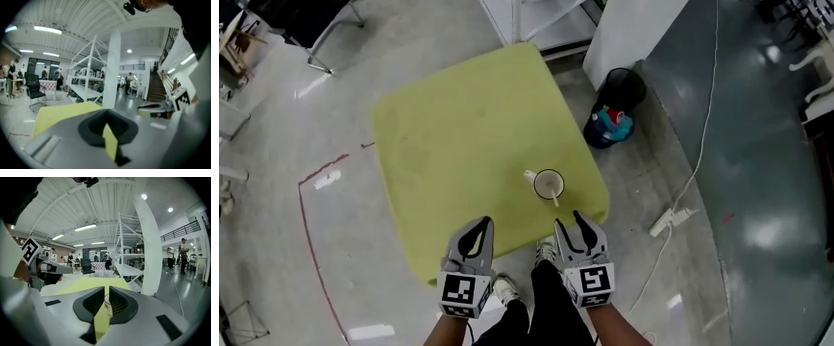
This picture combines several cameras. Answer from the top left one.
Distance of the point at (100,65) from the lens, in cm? ~141.3 cm
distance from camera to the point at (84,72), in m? ~1.113 m
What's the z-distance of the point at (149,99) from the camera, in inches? ~74.3 in
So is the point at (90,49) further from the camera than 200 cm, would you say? no
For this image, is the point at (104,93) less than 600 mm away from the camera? no
